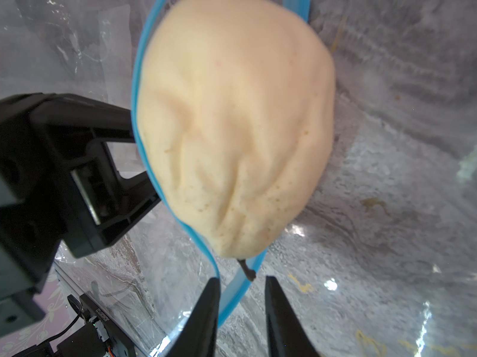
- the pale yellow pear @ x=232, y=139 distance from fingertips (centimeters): 7
